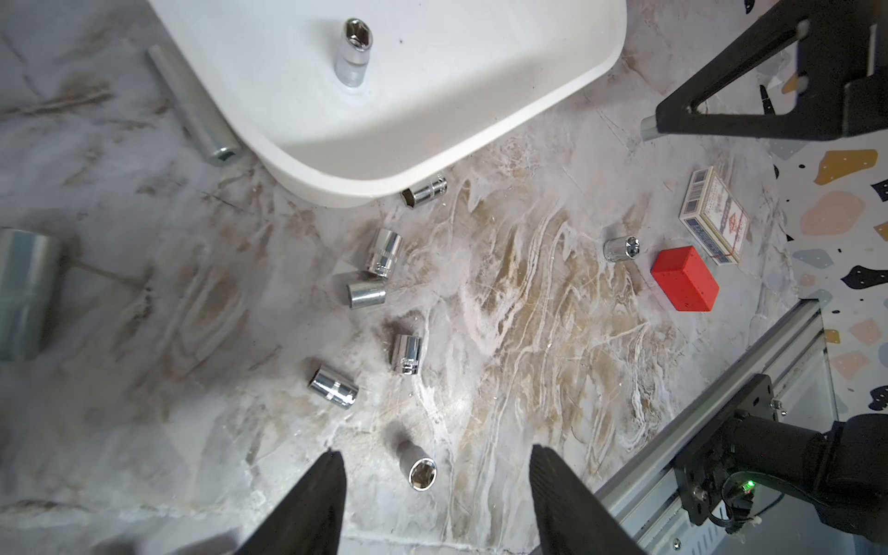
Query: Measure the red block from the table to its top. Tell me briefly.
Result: Its top is 29 mm up.
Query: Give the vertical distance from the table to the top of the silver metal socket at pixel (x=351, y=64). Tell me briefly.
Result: It reaches 31 mm.
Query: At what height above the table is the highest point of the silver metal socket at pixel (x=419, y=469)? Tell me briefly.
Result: Its top is 28 mm up.
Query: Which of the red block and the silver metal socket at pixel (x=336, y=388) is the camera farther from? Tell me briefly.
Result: Farther: the red block
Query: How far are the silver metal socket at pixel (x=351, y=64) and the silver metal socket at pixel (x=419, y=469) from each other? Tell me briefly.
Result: Just about 208 mm.
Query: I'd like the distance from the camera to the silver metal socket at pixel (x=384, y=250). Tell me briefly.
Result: Approximately 176 mm.
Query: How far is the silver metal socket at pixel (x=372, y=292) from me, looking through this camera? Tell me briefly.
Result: It's 174 mm away.
